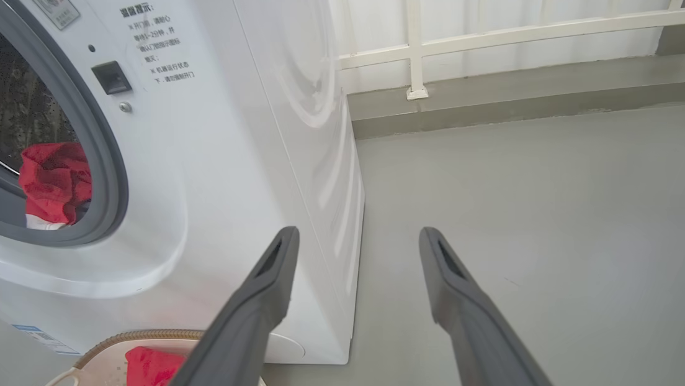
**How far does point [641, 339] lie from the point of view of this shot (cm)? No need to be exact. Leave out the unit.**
42

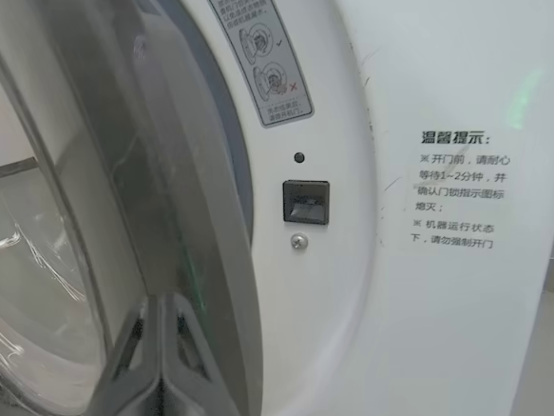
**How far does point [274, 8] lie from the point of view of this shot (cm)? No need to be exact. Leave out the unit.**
22

